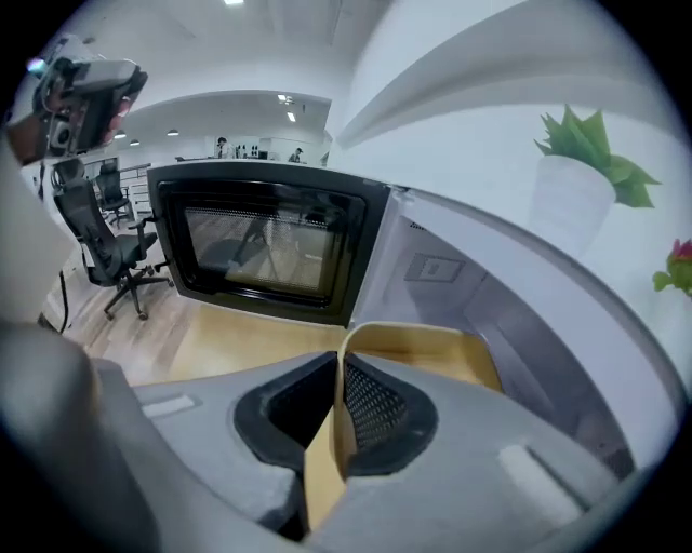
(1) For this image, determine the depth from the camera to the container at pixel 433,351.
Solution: 142 mm
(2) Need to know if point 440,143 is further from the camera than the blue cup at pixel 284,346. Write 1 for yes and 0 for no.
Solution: No blue cup visible
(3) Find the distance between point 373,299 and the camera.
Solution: 273 mm
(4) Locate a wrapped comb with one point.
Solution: Not in this picture
